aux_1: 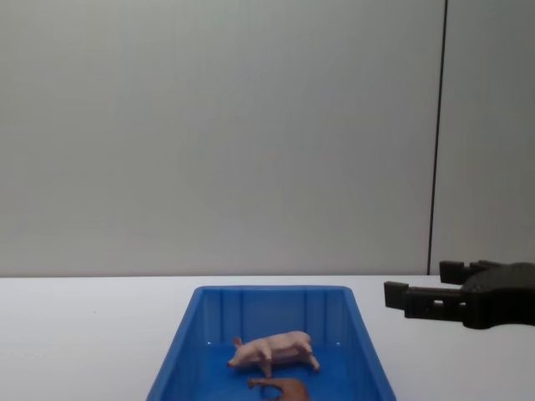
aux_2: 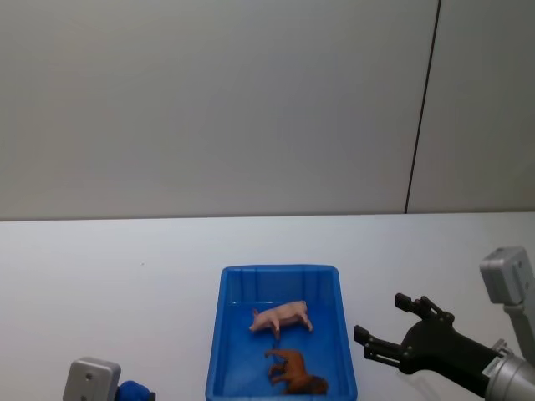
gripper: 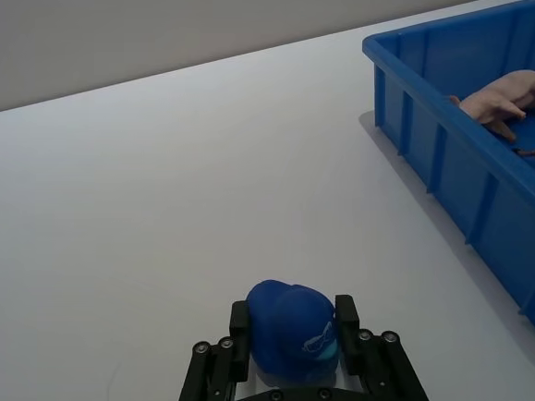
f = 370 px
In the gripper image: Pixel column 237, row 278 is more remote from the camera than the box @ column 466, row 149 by 50 millimetres.
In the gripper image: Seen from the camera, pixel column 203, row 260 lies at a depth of 220 millimetres.
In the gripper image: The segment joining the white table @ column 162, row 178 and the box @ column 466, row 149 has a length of 218 millimetres.
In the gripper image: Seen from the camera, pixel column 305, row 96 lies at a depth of 362 millimetres.
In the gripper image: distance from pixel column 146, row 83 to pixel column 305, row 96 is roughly 221 millimetres
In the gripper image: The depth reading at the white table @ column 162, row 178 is 291 millimetres.
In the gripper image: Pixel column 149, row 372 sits 174 millimetres from the camera.
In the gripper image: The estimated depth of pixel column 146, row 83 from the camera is 461 millimetres.
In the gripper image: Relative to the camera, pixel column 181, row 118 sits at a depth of 365 millimetres.
